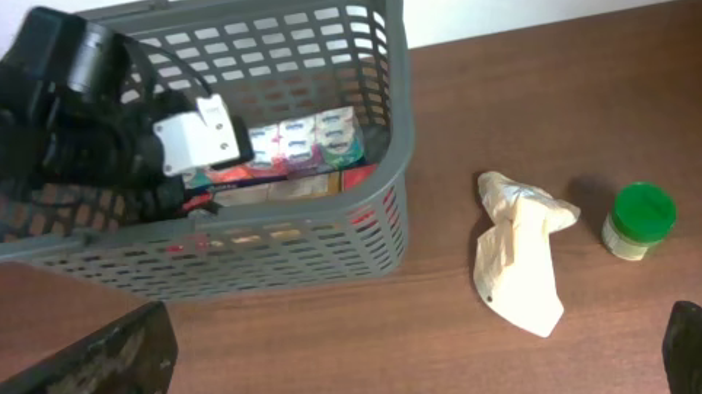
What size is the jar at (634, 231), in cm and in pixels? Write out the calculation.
Actual span: about 9.7 cm
Endpoints: (621, 258), (657, 186)
Span in the image = sqrt((657 - 621)^2 + (258 - 186)^2) = 80 px
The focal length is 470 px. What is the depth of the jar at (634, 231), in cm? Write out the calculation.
Distance = focal length * actual span / span in the image = 470 * 9.7 / 80 = 57.0 cm
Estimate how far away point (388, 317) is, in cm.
57.9
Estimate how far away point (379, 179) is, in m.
0.364
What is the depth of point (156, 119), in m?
0.419
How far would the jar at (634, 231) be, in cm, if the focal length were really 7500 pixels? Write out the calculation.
Distance = focal length * actual span / span in the image = 7500 * 9.7 / 80 = 909.4 cm
